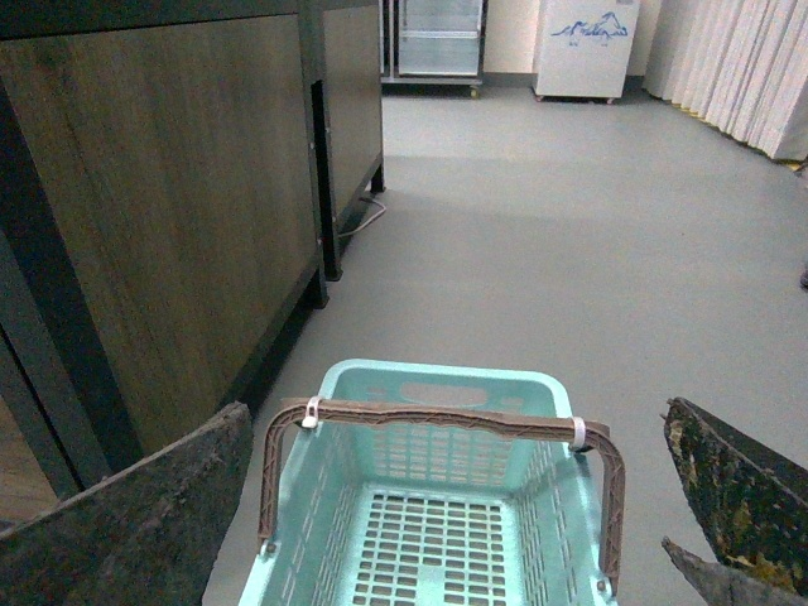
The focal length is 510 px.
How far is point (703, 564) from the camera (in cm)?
8.4
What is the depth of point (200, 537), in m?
0.079
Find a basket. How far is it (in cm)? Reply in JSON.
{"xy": [424, 495], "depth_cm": 66.5}
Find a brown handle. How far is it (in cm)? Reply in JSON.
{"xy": [362, 415], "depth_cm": 39.7}
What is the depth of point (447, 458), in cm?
64.5
